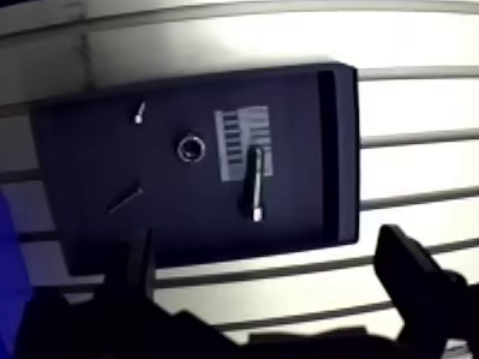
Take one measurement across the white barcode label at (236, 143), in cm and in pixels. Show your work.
Actual size ~ 3.7 cm
Endpoints: (217, 146), (271, 140)
Size in the image = sqrt((271 - 217)**2 + (146 - 140)**2) = 54 px
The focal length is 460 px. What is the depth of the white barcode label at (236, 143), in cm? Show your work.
Depth = focal length * actual size / size in the image = 460 * 3.7 / 54 = 31.5 cm
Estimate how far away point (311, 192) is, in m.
0.324
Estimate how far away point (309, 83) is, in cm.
29.7
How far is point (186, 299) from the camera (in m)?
0.364
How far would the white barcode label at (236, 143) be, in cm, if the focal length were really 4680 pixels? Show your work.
Depth = focal length * actual size / size in the image = 4680 * 3.7 / 54 = 320.7 cm
